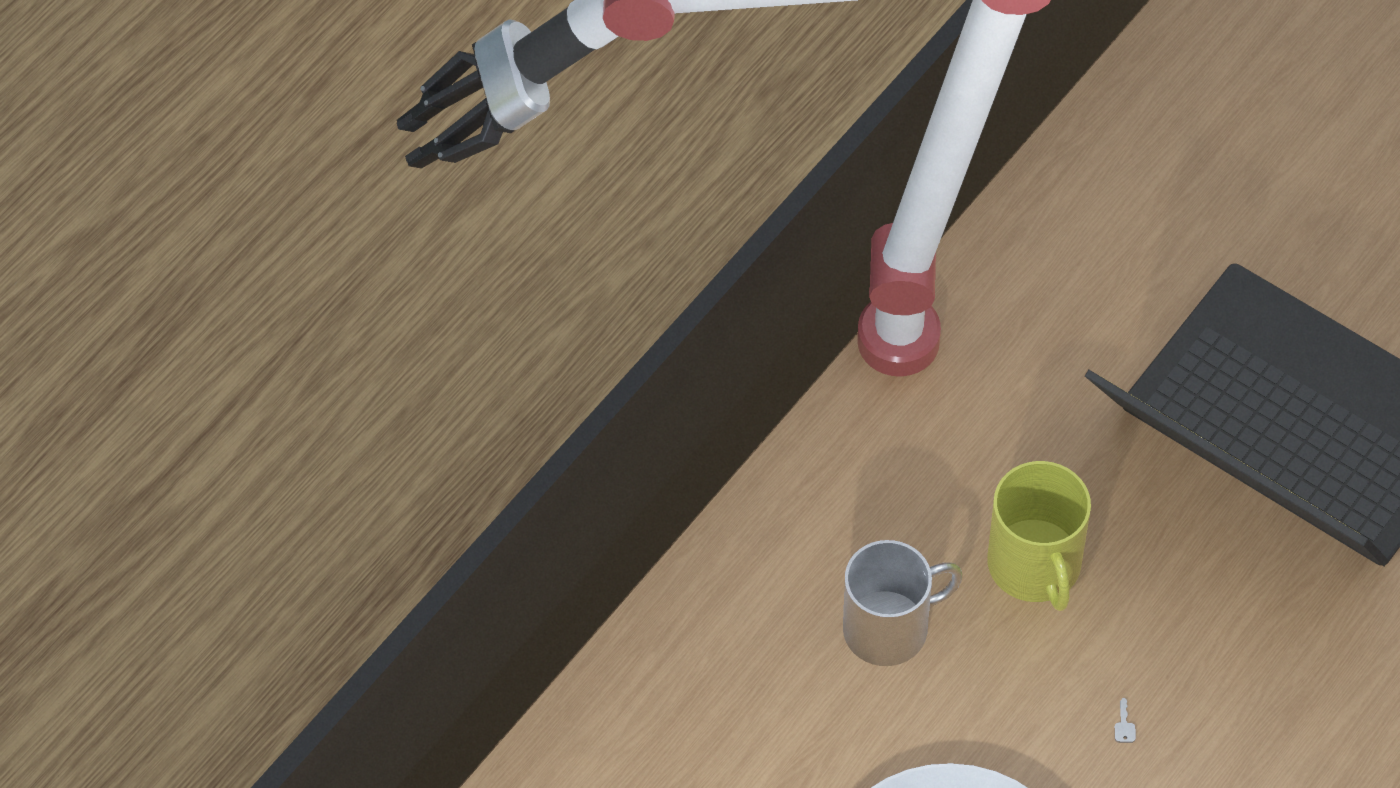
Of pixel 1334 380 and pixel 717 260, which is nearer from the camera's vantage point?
pixel 1334 380

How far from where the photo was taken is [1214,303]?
11.739 feet

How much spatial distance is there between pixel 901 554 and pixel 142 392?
154.4cm

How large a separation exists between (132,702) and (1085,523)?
1.500 metres

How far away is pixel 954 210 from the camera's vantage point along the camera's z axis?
3886mm

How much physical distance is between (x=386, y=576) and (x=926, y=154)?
1400 mm

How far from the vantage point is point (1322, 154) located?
3.684 meters

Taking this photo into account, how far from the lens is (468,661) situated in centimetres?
339.5

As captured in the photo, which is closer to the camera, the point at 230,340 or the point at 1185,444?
the point at 1185,444

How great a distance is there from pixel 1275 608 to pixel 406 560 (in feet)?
4.572

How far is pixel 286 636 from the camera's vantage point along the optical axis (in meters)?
4.403

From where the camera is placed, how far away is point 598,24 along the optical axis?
314.2 centimetres

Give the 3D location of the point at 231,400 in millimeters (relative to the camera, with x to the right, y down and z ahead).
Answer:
(-607, 8, 4580)

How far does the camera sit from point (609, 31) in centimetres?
314.6

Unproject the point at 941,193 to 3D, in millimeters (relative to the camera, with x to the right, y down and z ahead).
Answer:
(225, -187, 3296)

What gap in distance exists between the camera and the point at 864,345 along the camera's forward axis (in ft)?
11.604

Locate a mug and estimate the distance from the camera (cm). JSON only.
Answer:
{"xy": [1038, 532], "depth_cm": 345.5}
